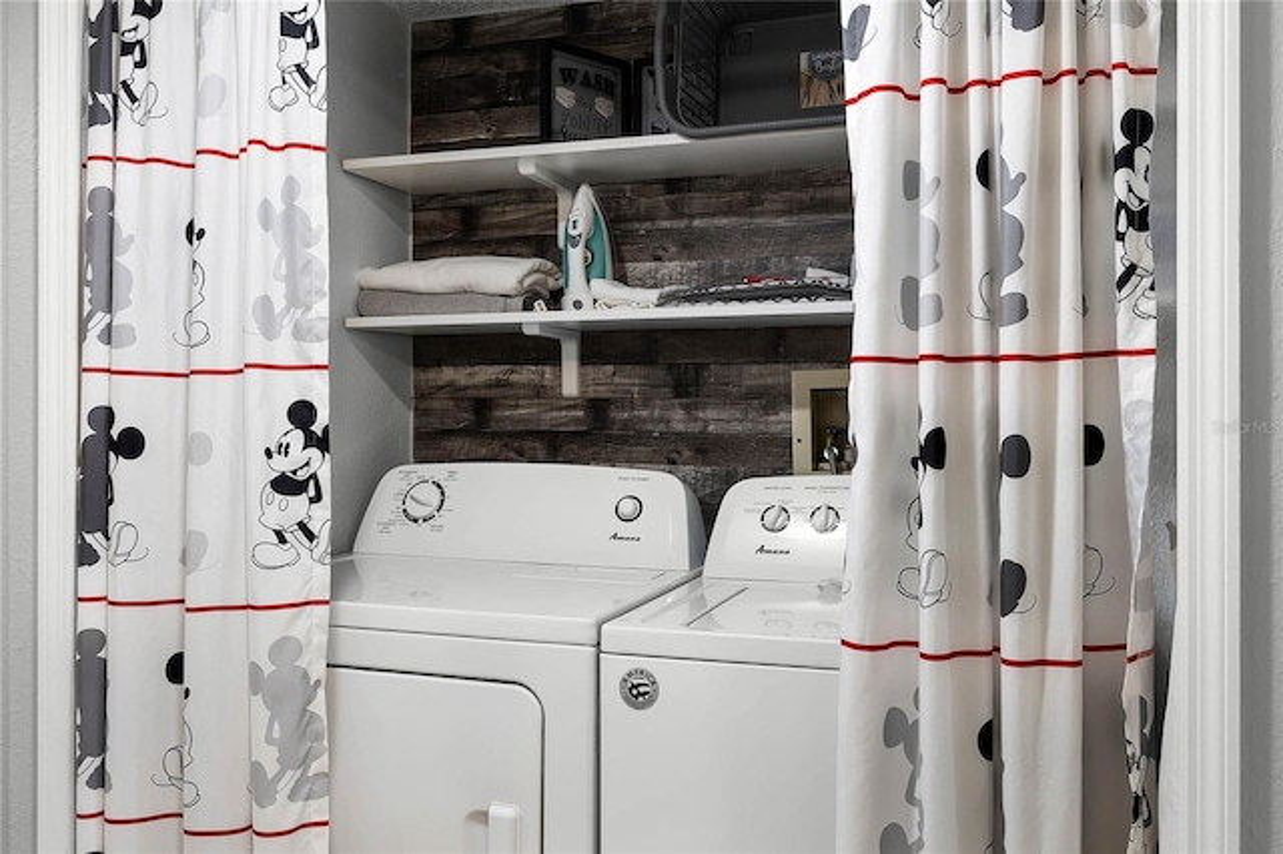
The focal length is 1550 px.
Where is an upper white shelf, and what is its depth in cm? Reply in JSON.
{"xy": [604, 161], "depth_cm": 319.6}
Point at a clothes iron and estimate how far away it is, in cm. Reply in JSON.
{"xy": [584, 249], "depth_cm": 326.3}
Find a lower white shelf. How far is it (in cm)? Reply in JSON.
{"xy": [608, 321], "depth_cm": 317.1}
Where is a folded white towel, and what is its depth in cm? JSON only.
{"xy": [466, 275], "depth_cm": 324.6}
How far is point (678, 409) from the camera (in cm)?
340.2
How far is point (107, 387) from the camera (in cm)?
272.9
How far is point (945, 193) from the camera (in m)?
2.363
